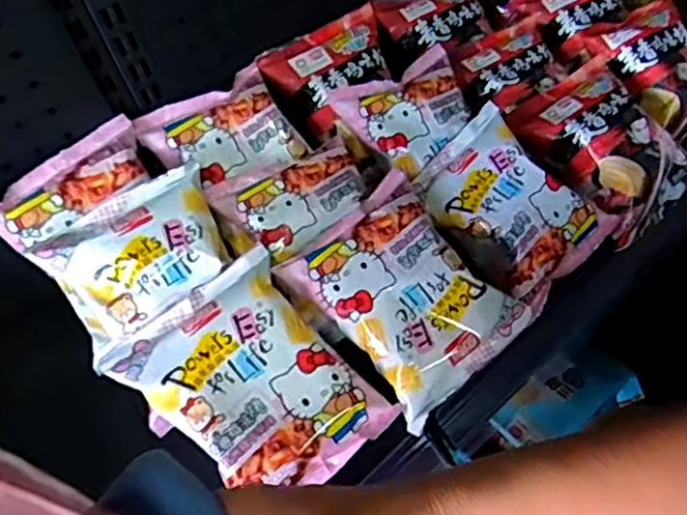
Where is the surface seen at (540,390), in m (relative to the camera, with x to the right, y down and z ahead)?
(0.246, 0.166, 0.776)

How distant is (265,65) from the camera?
656 mm

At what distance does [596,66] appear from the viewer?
0.639 meters

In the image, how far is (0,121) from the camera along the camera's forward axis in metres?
0.548

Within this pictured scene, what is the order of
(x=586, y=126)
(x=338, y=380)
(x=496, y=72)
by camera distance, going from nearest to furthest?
(x=338, y=380) → (x=586, y=126) → (x=496, y=72)

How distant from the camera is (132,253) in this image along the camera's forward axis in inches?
20.53

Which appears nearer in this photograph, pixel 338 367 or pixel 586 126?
pixel 338 367

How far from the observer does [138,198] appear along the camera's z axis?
21.84 inches

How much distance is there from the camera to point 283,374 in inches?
18.82

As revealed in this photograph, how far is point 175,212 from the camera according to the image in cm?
53.9

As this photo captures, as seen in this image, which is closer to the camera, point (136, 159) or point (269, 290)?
point (269, 290)

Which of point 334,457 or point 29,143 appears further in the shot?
point 29,143

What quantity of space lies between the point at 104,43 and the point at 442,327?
0.354 m

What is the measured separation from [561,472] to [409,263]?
0.738 ft

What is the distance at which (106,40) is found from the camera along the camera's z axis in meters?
0.566

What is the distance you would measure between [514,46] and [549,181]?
0.672 feet

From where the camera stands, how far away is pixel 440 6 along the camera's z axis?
0.702 metres

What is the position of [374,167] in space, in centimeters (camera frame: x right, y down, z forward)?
(3.3, -8.9, 64.8)

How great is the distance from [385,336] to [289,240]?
5.00 inches

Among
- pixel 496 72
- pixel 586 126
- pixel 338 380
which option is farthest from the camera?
pixel 496 72

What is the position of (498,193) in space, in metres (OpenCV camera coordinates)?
(0.131, -0.054, 0.532)

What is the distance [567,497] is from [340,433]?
204mm

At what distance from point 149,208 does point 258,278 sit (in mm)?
104
